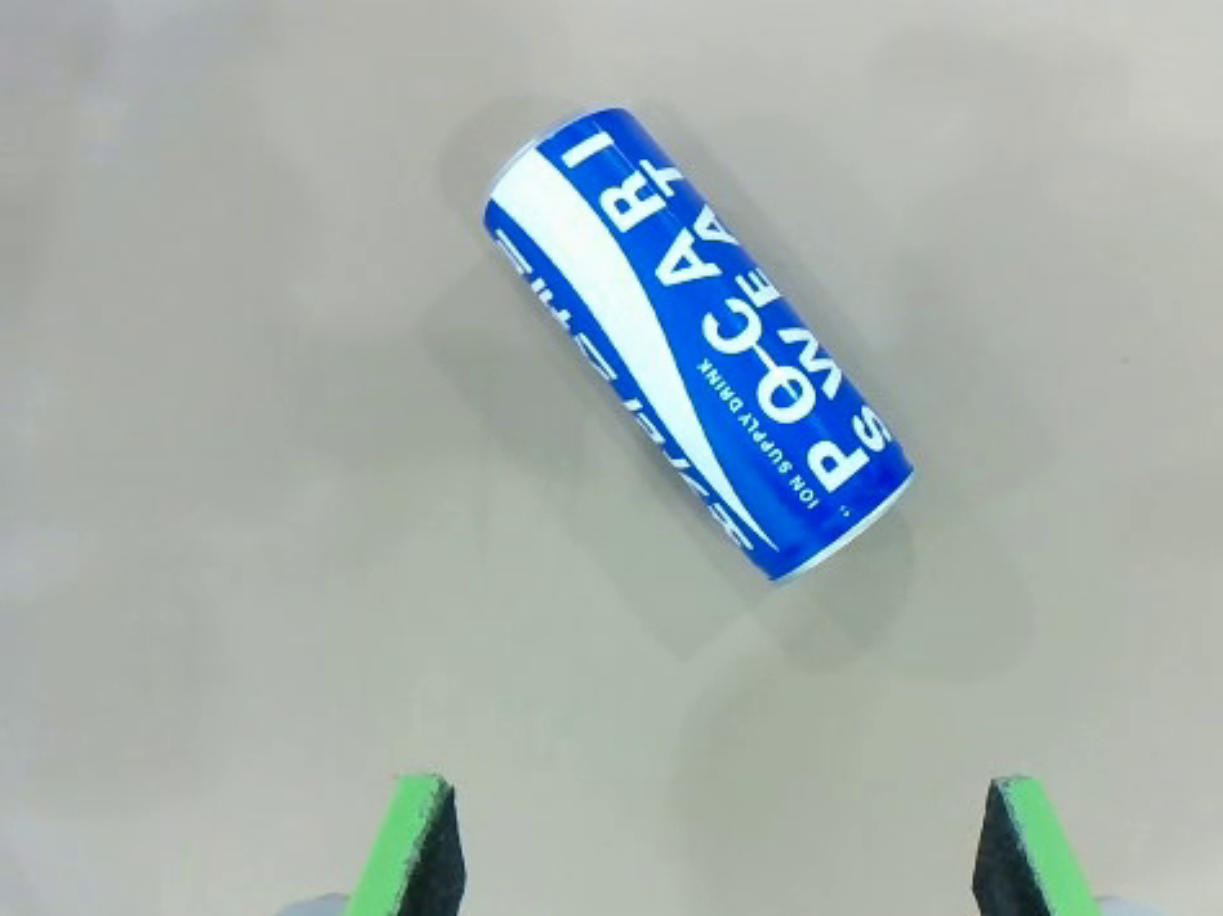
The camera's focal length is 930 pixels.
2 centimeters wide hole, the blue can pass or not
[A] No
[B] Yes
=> [A]
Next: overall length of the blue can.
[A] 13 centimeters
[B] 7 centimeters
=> [A]
